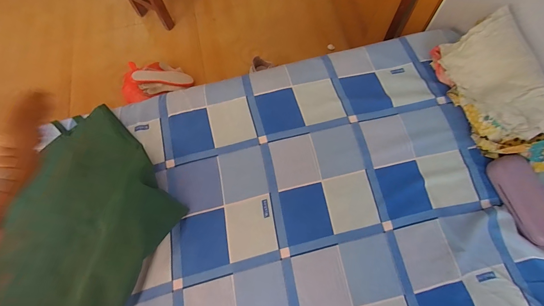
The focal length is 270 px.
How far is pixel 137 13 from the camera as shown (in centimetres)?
136.6

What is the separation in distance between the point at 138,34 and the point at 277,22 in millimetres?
682

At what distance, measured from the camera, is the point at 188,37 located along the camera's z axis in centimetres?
132.1

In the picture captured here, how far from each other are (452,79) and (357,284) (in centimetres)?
42.7

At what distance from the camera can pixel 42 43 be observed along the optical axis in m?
1.38

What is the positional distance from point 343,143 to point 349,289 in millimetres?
269

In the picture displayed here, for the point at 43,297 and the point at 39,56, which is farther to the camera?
the point at 39,56

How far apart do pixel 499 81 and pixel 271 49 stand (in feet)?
3.06

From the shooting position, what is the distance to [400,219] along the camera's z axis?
1.595 feet

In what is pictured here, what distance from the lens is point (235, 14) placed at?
131.3cm

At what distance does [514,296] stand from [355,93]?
44.9 centimetres

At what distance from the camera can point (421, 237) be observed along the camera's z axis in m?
0.47

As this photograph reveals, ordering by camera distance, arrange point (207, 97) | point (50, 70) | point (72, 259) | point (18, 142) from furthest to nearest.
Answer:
point (50, 70) → point (207, 97) → point (72, 259) → point (18, 142)

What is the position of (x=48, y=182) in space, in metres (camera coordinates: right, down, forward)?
(-0.451, 0.059, 0.562)

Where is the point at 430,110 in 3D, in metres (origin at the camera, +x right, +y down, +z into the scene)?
(0.331, -0.089, 0.546)

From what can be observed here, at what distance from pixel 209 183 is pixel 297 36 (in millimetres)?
932

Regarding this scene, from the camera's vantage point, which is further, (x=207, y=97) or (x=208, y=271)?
(x=207, y=97)

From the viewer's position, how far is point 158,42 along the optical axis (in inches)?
51.65

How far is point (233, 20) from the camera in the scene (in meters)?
1.31

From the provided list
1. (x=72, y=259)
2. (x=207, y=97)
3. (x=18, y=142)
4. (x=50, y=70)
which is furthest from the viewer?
(x=50, y=70)

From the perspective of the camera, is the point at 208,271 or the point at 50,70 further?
the point at 50,70

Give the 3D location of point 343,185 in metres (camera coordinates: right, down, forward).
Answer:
(0.139, 0.062, 0.517)

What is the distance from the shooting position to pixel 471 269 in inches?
17.52
